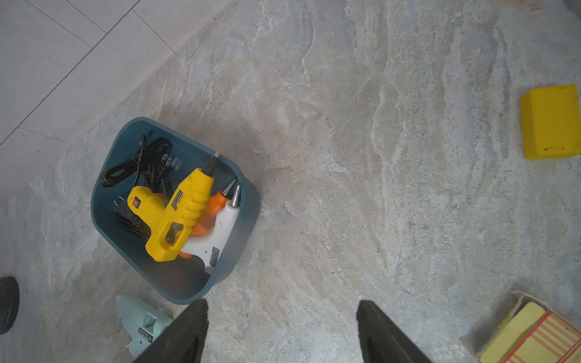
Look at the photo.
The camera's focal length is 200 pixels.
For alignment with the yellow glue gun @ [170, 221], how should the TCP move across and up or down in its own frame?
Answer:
Left by 127 mm; down by 42 mm
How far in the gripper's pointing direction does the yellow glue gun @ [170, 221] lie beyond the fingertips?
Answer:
~129 mm
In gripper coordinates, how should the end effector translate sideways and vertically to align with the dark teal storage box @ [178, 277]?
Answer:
Left by 137 mm; down by 126 mm
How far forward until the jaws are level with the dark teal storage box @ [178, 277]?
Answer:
~130 mm
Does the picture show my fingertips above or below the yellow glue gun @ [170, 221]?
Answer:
Below
